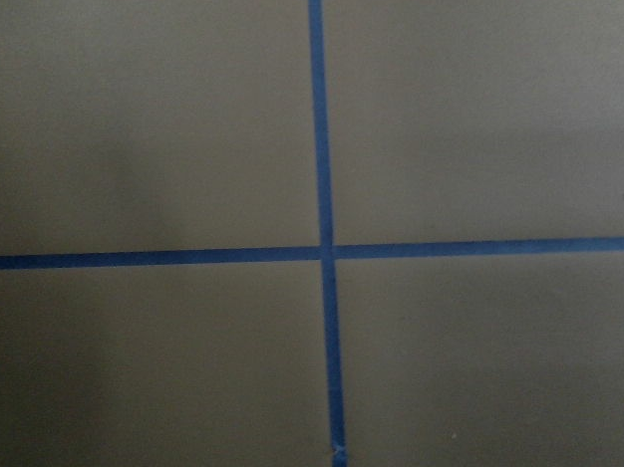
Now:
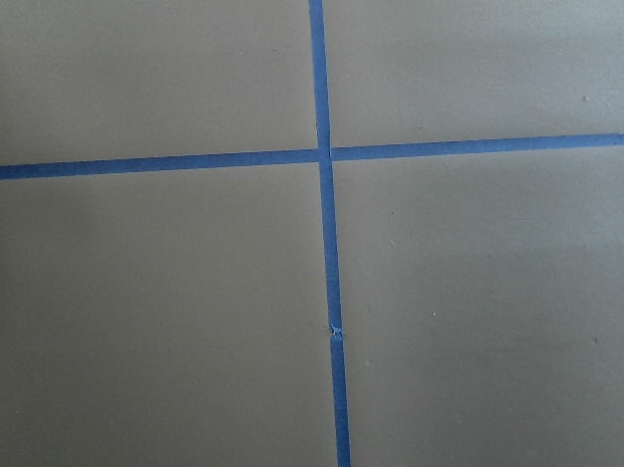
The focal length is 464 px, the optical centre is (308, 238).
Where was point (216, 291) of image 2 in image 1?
[204, 397]
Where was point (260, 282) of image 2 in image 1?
[252, 389]
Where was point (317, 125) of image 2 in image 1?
[320, 222]
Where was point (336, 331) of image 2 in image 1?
[339, 449]
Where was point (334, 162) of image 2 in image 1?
[337, 260]
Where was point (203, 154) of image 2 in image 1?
[200, 249]
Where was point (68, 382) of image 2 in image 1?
out of view
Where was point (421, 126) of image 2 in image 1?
[433, 224]
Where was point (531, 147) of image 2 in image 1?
[562, 250]
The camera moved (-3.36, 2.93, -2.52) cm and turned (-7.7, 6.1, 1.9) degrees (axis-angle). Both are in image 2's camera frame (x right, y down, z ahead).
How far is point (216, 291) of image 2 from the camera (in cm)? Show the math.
Match in image 1: (204, 397)
Lens distortion: small
With the camera's turn undone = (204, 397) rotated by (7.7, -6.1, -1.9) degrees = (160, 338)
Parallax in x = 160 - 216 = -56 px
Pixels from centre = 160 - 308 = -148 px
Depth = (focal length * move right - pixels from centre * move ahead) / parallax = (464 * (-3.36) - (-148) * (-2.52)) / (-56) = (-1559.04 - 372.96) / (-56) = -1932 / (-56) = 34.5 cm
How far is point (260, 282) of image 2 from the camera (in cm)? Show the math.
Match in image 1: (252, 389)
Lens distortion: small
With the camera's turn undone = (252, 389) rotated by (7.7, -6.1, -1.9) degrees = (208, 327)
Parallax in x = 208 - 260 = -52 px
Pixels from centre = 208 - 308 = -100 px
Depth = (focal length * move right - pixels from centre * move ahead) / parallax = (464 * (-3.36) - (-100) * (-2.52)) / (-52) = (-1559.04 - 252) / (-52) = -1811.04 / (-52) = 34.8 cm
